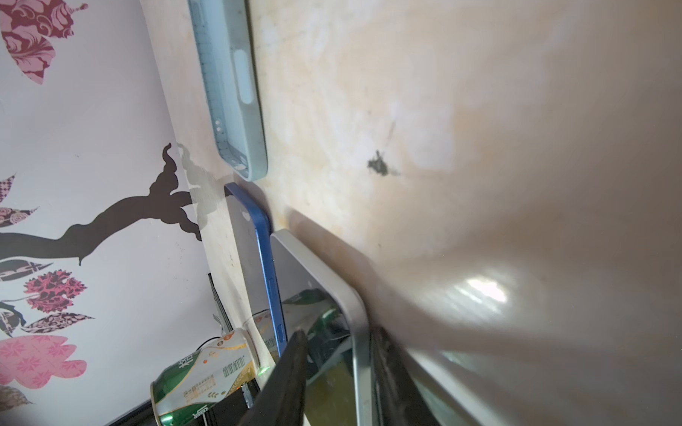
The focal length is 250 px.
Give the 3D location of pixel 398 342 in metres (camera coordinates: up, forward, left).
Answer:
(-0.042, 0.091, -0.020)

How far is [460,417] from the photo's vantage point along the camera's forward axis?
0.078 meters

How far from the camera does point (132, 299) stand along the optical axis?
0.596m

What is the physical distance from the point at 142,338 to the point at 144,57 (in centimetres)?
60.8

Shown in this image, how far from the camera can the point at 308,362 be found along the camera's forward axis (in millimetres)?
96

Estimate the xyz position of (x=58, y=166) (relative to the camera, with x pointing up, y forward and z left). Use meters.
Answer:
(0.079, 0.445, 0.510)

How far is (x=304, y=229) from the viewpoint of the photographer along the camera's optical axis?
0.125 meters

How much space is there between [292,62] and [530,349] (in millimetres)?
106

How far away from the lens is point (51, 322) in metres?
0.516

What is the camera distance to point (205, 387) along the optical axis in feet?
1.020

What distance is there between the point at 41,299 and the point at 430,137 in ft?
2.514

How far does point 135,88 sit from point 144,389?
2.314ft

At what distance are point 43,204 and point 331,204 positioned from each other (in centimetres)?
64.1

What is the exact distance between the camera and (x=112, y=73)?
444mm

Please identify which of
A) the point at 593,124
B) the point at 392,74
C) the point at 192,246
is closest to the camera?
the point at 593,124

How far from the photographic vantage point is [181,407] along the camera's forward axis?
0.297 m

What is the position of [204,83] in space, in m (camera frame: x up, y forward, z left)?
(0.082, 0.165, 0.092)

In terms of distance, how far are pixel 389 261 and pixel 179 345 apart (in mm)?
840

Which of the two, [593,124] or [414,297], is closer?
[593,124]

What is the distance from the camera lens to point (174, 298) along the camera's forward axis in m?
0.656

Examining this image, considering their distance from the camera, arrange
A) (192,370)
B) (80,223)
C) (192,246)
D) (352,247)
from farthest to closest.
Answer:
1. (192,246)
2. (80,223)
3. (192,370)
4. (352,247)

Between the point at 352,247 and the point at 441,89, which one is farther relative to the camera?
the point at 352,247

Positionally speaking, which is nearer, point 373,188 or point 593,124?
point 593,124
